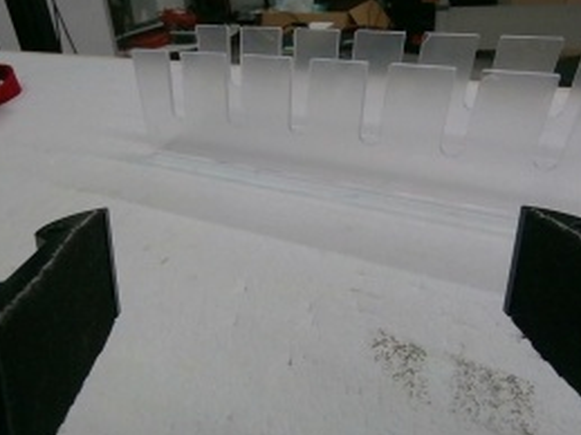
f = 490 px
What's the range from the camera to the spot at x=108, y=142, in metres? 0.326 m
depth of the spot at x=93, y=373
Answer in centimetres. 16.8 cm
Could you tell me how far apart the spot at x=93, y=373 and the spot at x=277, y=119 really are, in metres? 0.156 m
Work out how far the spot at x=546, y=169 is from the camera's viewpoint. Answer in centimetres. 21.8 cm
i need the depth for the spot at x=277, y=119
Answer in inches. 10.3 in
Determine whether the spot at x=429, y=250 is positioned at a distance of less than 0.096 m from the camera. no
